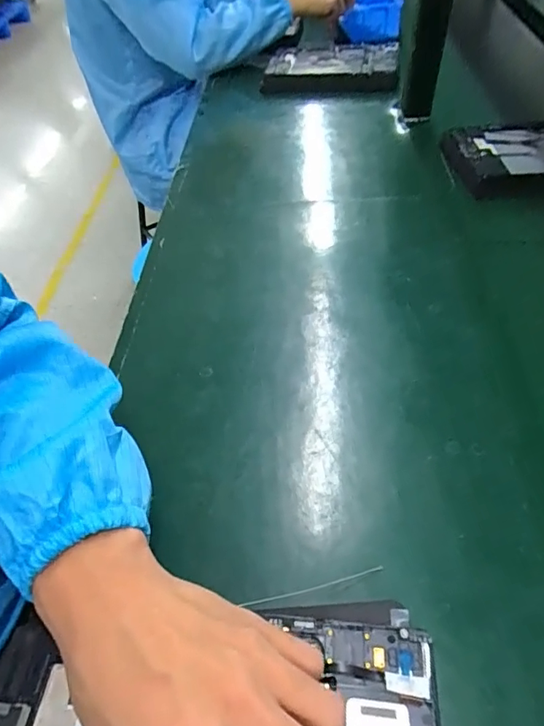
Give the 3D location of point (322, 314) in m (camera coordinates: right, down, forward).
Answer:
(0.052, -0.049, 0.490)

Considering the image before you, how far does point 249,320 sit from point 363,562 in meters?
0.268

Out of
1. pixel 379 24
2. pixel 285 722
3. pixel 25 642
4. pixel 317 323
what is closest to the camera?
pixel 285 722

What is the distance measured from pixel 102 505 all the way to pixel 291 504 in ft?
0.492

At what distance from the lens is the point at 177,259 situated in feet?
1.925

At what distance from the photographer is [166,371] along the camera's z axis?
454 mm

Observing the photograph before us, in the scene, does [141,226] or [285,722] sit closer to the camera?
[285,722]

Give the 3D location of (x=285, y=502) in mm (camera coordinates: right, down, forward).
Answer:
(10, 105, 362)

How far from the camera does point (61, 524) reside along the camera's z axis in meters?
0.243

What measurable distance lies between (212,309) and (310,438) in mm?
200

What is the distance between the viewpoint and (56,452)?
0.845 feet

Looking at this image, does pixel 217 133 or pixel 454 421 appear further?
pixel 217 133

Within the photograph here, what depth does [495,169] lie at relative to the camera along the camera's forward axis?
613 millimetres

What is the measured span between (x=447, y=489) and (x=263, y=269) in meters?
0.324

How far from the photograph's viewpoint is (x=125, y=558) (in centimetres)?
25.1

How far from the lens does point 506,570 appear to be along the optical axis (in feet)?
1.061

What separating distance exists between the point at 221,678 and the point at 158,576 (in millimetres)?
61

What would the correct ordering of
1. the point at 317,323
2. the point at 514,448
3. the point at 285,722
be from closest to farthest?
the point at 285,722 < the point at 514,448 < the point at 317,323

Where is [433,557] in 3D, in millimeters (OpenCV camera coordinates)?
(113, 135, 333)

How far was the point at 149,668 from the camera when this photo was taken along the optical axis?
0.214 metres

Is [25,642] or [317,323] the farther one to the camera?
[317,323]

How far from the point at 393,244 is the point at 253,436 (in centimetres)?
31.6

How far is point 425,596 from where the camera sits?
1.039 ft
